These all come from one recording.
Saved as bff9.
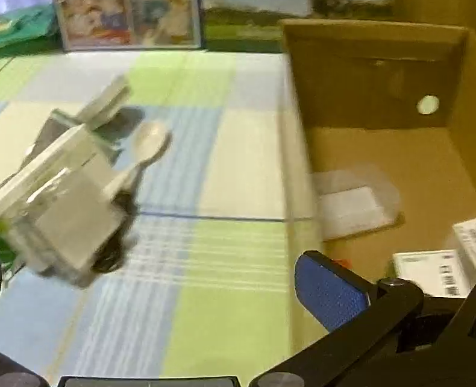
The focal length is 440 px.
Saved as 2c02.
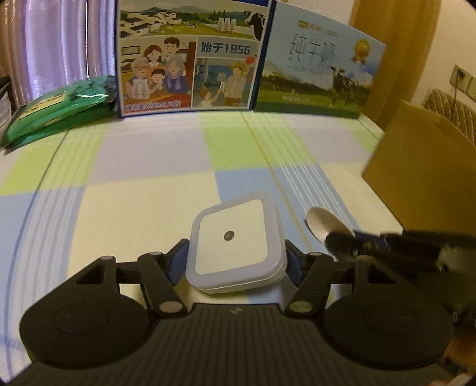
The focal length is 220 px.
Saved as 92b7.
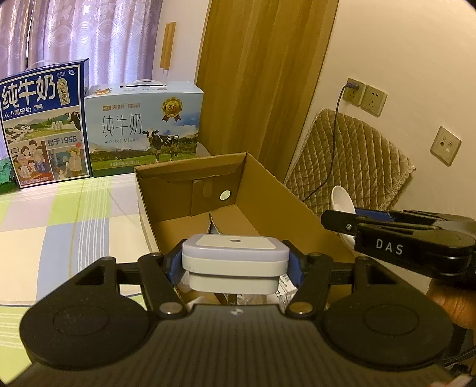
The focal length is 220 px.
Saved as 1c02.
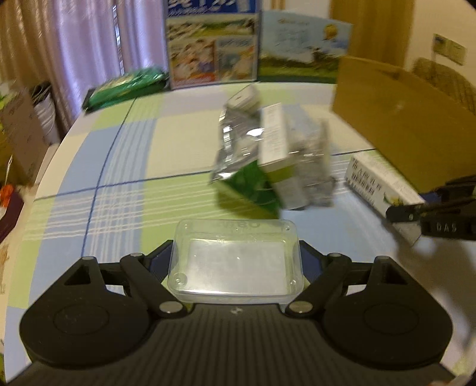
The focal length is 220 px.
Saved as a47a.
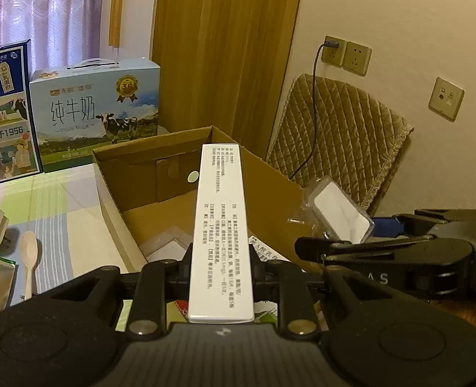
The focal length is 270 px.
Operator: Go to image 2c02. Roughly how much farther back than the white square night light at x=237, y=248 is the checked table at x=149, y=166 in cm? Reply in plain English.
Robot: I'd say 11.0 cm.
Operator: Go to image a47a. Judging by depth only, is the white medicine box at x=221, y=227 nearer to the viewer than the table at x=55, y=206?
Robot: yes
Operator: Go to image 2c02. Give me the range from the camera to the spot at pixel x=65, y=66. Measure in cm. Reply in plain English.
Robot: I'd say 78.3 cm.
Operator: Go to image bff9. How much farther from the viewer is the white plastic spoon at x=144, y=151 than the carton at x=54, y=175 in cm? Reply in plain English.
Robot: It's 11.9 cm farther away.
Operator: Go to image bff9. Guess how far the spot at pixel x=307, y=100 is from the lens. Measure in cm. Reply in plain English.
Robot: I'd say 47.9 cm.
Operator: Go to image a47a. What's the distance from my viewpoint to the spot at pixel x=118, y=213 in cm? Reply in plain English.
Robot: Its depth is about 25.5 cm.
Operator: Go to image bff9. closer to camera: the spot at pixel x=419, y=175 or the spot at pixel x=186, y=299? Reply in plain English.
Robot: That would be the spot at pixel x=186, y=299.
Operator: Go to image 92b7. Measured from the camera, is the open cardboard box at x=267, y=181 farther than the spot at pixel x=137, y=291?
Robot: yes
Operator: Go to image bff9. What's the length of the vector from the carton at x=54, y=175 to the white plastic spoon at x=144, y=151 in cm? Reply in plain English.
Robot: Straight line: 13.4 cm.
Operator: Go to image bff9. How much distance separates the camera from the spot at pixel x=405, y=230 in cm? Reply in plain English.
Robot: 39.7 cm, roughly.
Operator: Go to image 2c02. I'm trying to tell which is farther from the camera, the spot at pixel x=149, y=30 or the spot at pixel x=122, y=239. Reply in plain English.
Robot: The spot at pixel x=149, y=30 is the more distant one.
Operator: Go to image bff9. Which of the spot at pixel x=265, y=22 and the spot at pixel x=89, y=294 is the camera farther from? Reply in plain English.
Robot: The spot at pixel x=265, y=22, by depth.
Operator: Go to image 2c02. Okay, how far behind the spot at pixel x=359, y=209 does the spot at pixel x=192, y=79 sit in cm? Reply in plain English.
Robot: 5.8 cm.
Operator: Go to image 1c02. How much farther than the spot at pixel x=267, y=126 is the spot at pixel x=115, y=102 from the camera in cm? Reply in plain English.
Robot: 19.8 cm, approximately.
